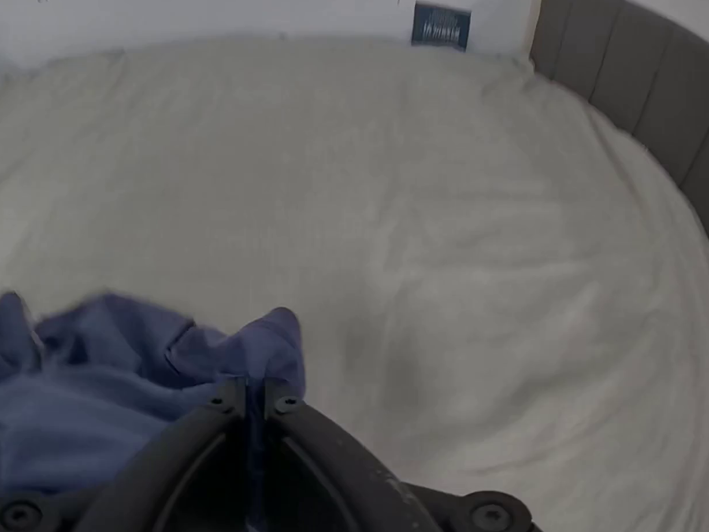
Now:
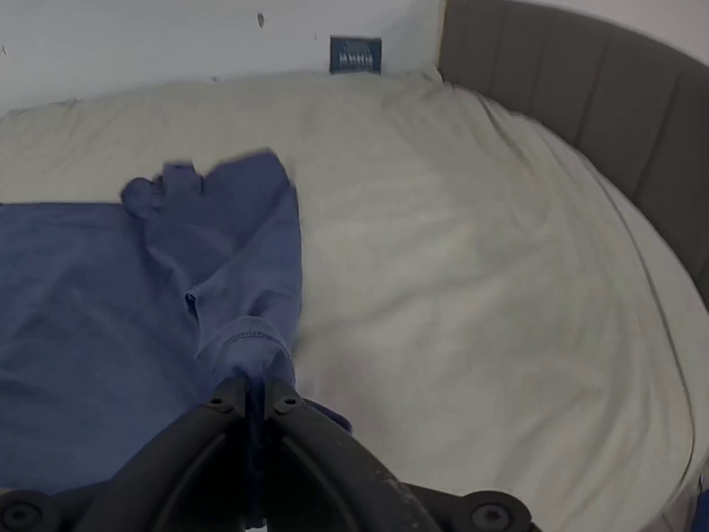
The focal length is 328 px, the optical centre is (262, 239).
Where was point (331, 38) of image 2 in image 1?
[417, 4]
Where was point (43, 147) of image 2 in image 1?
[79, 103]
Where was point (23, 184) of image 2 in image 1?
[50, 149]
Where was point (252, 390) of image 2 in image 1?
on the gripper
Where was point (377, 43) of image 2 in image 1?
[466, 16]
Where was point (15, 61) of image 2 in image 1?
[58, 6]
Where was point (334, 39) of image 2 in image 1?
[419, 6]
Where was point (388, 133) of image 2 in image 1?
[496, 131]
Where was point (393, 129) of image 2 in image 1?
[501, 127]
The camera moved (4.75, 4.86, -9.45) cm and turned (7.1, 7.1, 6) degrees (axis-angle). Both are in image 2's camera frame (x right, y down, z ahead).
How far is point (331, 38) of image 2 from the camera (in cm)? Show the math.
In image 1: (417, 4)
Lens distortion: too large to triangulate
Estimated depth ≈ 92.5 cm
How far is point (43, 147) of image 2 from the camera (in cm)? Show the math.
In image 1: (79, 103)
Lens distortion: too large to triangulate
Estimated depth ≈ 59.0 cm
